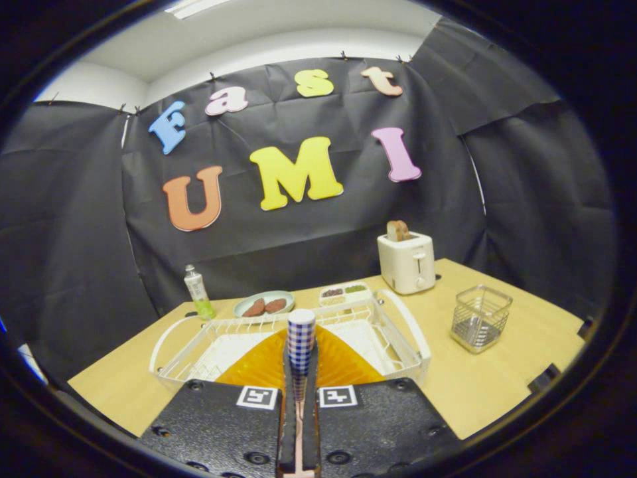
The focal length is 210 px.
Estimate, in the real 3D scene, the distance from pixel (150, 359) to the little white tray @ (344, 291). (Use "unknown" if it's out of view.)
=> 62.6cm
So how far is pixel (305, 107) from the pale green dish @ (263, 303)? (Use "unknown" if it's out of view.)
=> 96.1cm
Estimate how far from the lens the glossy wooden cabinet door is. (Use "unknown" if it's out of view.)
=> unknown
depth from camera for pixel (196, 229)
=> 82.6cm
